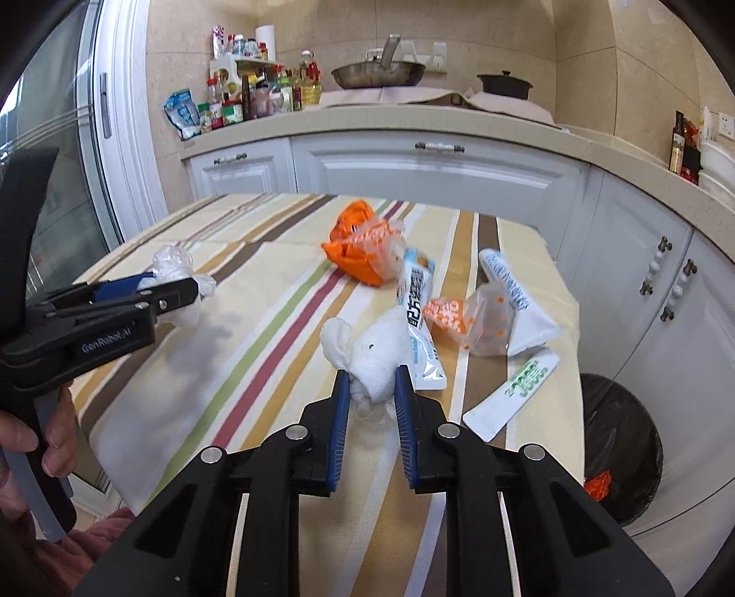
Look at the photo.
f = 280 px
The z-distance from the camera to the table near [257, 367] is 190mm.
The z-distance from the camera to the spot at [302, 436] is 75mm.
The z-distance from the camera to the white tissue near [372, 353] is 122mm.
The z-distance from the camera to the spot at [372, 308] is 238mm.
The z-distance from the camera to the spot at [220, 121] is 648mm.
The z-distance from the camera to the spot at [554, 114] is 803mm.
